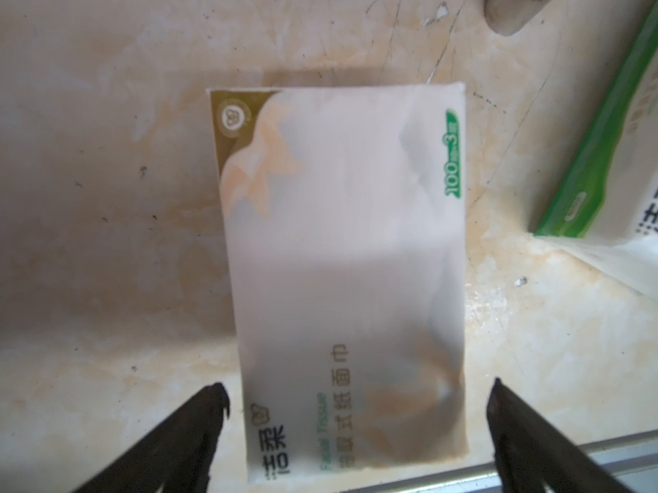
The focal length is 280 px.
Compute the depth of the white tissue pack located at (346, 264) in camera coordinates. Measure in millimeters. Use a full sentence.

The distance from the camera to the white tissue pack located at (346, 264) is 93 mm.

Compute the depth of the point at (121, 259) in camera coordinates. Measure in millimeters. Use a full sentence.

The distance from the camera to the point at (121, 259) is 150 mm.

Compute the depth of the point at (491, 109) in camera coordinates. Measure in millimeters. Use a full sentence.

The distance from the camera to the point at (491, 109) is 139 mm.

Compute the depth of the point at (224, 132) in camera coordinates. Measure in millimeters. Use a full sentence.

The distance from the camera to the point at (224, 132) is 90 mm.

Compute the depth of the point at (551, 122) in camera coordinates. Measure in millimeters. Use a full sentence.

The distance from the camera to the point at (551, 122) is 140 mm.

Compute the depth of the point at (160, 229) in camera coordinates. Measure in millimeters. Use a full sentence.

The distance from the camera to the point at (160, 229) is 148 mm.

